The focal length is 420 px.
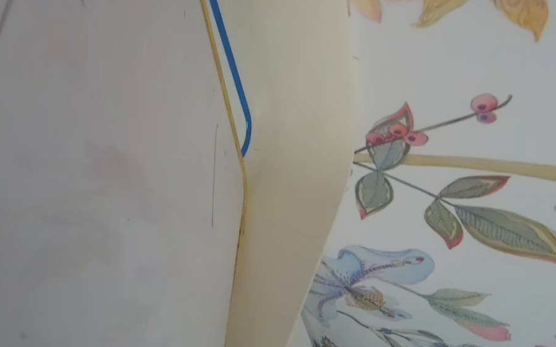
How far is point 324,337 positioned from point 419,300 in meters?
0.216

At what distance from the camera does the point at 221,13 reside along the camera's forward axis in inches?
9.09

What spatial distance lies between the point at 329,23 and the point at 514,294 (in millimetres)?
261

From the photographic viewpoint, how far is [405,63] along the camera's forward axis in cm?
24.4

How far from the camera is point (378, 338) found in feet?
1.714

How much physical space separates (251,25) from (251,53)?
1.7 cm

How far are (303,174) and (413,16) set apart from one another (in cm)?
11.7

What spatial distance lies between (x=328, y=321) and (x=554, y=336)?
0.813ft

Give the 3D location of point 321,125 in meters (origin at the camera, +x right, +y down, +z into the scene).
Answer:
(0.028, -0.032, 0.288)

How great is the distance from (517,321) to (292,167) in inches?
9.53

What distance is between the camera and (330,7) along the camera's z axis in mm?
228

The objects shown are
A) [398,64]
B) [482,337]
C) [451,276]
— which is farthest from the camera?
[482,337]

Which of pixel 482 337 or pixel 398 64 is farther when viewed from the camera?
pixel 482 337

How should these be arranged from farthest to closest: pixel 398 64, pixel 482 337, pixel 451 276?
pixel 482 337 → pixel 451 276 → pixel 398 64

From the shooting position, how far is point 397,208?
340 mm

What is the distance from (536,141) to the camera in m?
0.249

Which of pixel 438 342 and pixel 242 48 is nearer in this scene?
pixel 242 48

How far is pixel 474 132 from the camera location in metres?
0.260

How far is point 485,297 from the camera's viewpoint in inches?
14.78

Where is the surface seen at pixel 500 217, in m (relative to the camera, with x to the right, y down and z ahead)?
(0.150, 0.027, 0.302)

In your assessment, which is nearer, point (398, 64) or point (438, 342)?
point (398, 64)

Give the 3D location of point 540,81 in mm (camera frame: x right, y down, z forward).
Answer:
(132, -45, 223)

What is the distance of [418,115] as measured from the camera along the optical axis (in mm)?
267
